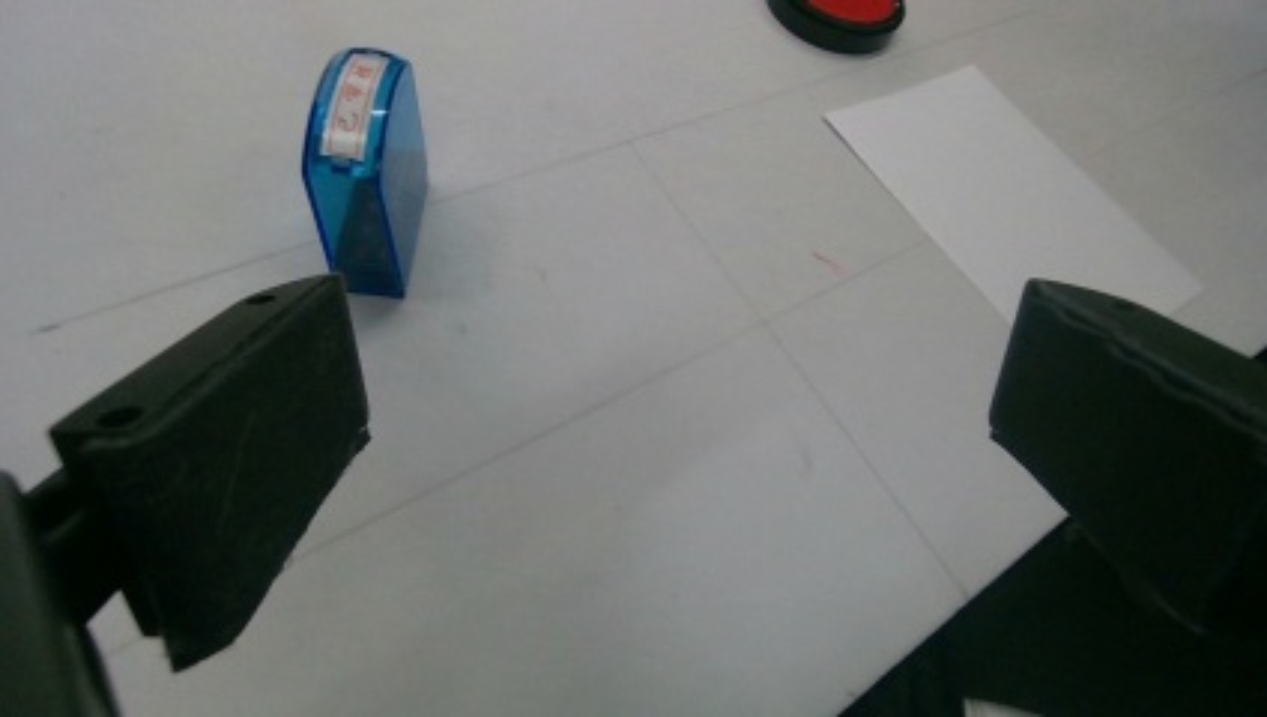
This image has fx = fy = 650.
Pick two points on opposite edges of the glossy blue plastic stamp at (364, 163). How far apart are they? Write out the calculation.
True span ≈ 6.8 cm
Edge pixels: (364, 49), (364, 291)
Apparent span = 291 - 49 = 242 px
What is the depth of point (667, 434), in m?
0.20
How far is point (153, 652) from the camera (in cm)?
14.9
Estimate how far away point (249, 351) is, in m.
0.07
